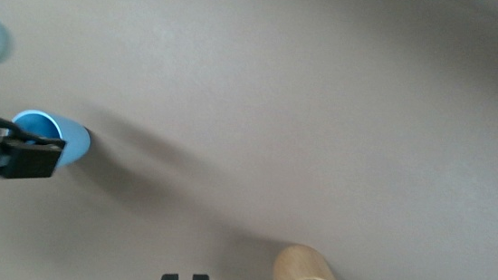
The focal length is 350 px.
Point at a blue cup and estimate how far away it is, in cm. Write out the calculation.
Pixel: (40, 122)
Opposite edges: (34, 110), (80, 158)
Span in the image = √((80 - 34)² + (158 - 110)²) = 66 px
Actual span ≈ 9.1 cm
Distance from the camera = focal length × actual span / span in the image = 350 × 9.1 / 66 = 48.3 cm
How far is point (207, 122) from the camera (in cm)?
51.5
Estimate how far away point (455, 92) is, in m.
0.469
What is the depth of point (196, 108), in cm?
51.5
